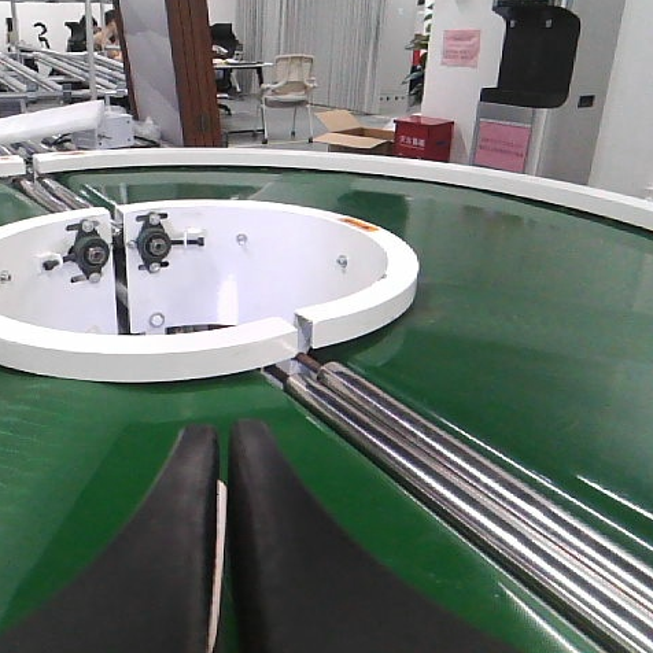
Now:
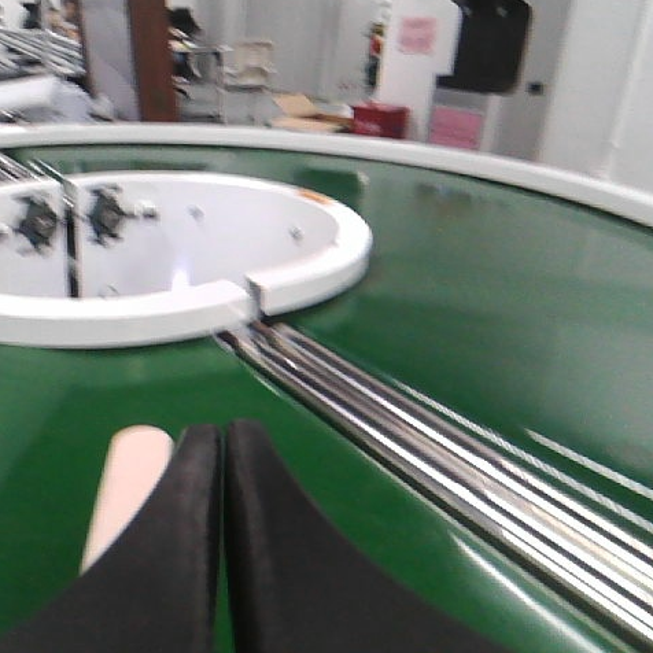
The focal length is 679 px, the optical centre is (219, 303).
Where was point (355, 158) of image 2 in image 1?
[400, 178]
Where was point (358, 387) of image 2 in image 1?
[410, 429]
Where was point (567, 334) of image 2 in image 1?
[624, 371]
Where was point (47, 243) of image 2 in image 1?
[98, 272]
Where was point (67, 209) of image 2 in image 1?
[115, 235]
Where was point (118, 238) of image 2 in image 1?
[166, 265]
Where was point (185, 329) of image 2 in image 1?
[235, 365]
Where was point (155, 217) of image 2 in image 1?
[201, 243]
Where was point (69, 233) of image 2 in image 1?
[118, 261]
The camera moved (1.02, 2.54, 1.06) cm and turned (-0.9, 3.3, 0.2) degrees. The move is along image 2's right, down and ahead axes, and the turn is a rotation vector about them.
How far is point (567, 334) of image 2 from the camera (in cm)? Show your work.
Same point in image 1: (624, 371)
Lens distortion: small
Corrected for the turn = (624, 371) rotated by (0.9, -3.3, -0.2) degrees = (572, 357)
Shift in y = 357 - 334 = 23 px
Pixels from centre = 357 - 303 = 54 px
Depth = (focal length * move down - pixels from centre * move ahead) / shift = (679 * 2.54 - 54 * 1.06) / 23 = (1724.66 - 57.24) / 23 = 1667.42 / 23 = 72.5 cm
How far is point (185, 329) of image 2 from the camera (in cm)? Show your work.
Same point in image 1: (235, 365)
Lens distortion: small
Corrected for the turn = (235, 365) rotated by (0.9, -3.3, -0.2) degrees = (196, 354)
Shift in y = 354 - 329 = 25 px
Pixels from centre = 354 - 303 = 51 px
Depth = (focal length * move down - pixels from centre * move ahead) / shift = (679 * 2.54 - 51 * 1.06) / 25 = (1724.66 - 54.06) / 25 = 1670.6 / 25 = 66.8 cm
